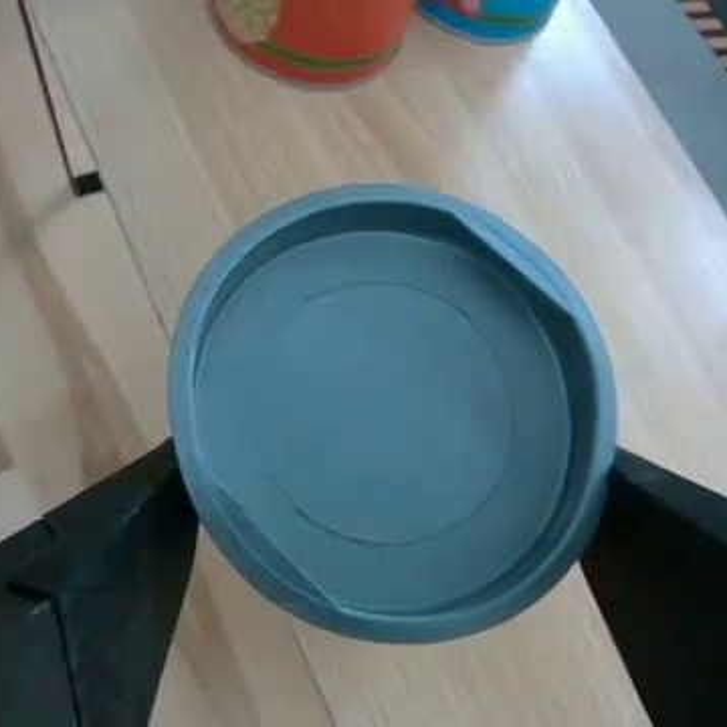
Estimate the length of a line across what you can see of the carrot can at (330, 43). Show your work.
Actual span ≈ 5.4 cm
Edge pixels: (231, 43), (400, 43)
Apparent span = 400 − 231 = 169 px
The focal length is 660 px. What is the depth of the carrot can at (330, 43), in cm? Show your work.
Depth = focal length × actual span / apparent span = 660 × 5.4 / 169 = 21.1 cm
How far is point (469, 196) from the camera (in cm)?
20.9
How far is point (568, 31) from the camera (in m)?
0.25
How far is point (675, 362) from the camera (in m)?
0.21
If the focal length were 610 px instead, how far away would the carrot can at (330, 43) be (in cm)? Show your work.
Depth = focal length × actual span / apparent span = 610 × 5.4 / 169 = 19.5 cm
